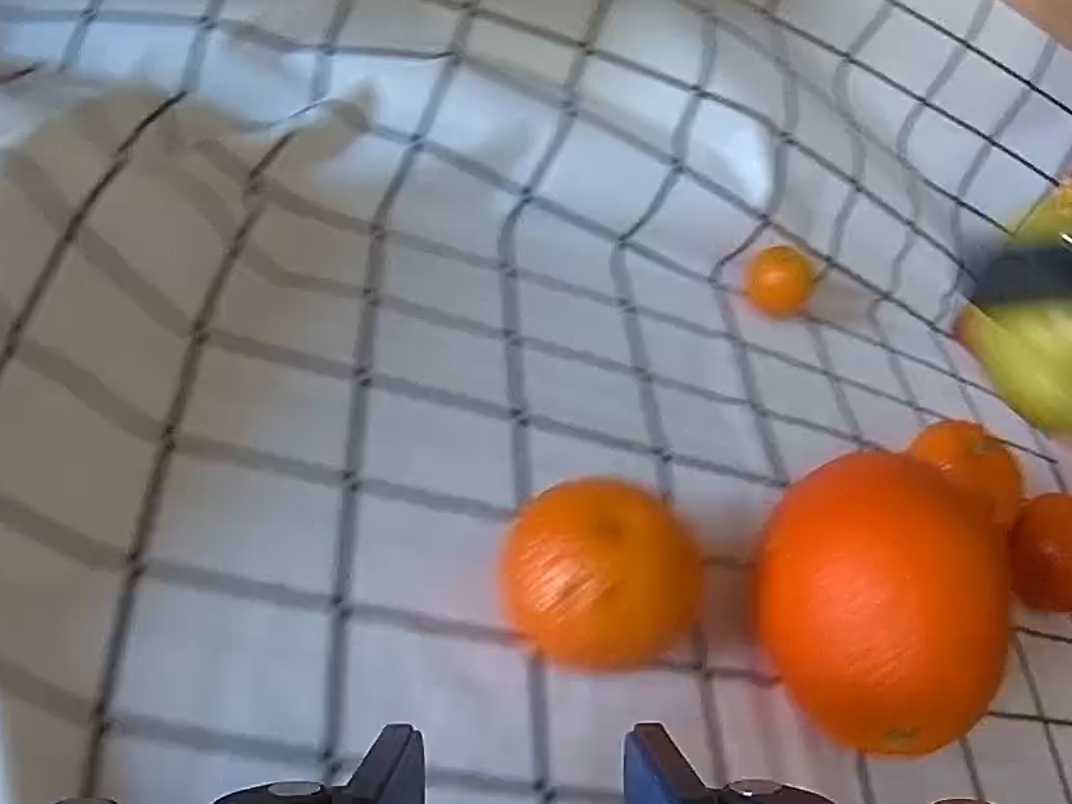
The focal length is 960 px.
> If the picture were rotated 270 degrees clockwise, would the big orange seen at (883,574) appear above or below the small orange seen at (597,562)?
Above.
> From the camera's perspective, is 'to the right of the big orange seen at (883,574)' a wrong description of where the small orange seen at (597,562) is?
Yes.
